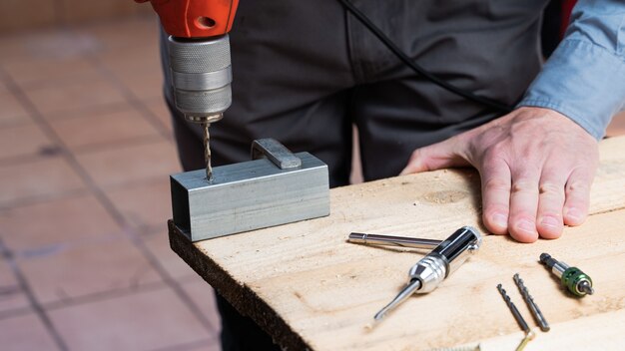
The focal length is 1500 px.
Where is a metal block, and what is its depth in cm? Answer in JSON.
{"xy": [250, 196], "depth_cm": 119.8}
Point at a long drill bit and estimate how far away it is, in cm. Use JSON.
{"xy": [207, 152], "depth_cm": 118.2}
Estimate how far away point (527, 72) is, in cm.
153.2
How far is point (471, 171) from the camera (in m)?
1.341
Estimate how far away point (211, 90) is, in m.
1.151
